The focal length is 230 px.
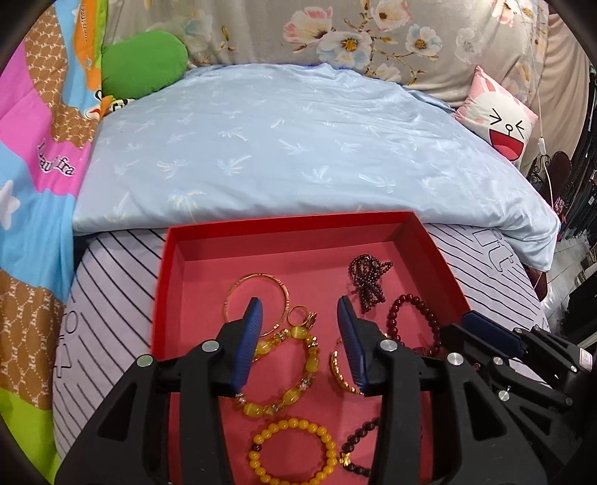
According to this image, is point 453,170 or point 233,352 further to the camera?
point 453,170

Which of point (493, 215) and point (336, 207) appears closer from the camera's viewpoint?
point (336, 207)

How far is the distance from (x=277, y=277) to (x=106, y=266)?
197 millimetres

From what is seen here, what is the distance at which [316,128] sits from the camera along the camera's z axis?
34.8 cm

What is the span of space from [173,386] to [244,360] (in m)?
0.031

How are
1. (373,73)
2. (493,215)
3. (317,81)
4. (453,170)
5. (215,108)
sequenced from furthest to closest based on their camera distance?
1. (373,73)
2. (317,81)
3. (215,108)
4. (453,170)
5. (493,215)

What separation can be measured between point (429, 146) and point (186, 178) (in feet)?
1.480

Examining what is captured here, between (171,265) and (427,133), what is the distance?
58.1 cm

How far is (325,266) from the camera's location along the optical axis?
0.725 feet

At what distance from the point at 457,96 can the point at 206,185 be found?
1.127 metres

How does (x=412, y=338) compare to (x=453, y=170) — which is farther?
(x=453, y=170)

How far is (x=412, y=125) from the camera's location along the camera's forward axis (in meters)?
0.468

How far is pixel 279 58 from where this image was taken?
67.6 centimetres

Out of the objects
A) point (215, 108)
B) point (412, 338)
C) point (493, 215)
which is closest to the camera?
point (412, 338)

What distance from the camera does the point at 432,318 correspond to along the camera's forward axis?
0.611 ft

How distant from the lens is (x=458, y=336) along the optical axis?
0.362 feet

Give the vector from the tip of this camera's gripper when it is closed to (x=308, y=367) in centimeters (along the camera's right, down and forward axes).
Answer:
(0.8, 6.0, 2.5)

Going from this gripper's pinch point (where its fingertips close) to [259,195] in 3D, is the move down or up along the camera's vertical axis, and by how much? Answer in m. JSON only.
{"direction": "up", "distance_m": 0.082}

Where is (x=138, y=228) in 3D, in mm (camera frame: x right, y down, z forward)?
(-179, -16, 212)

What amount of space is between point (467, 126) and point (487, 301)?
2.781ft

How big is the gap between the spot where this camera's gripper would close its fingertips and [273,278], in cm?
7.8

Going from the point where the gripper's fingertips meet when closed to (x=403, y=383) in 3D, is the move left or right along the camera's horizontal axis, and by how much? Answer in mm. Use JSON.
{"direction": "right", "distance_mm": 33}

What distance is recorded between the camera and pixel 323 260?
225 millimetres

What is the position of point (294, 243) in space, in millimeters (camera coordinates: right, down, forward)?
(-4, 1, 219)

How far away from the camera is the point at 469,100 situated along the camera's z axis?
62.5 cm

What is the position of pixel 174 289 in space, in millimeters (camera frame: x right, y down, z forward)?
(-103, 39, 168)

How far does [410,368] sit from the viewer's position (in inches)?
2.44
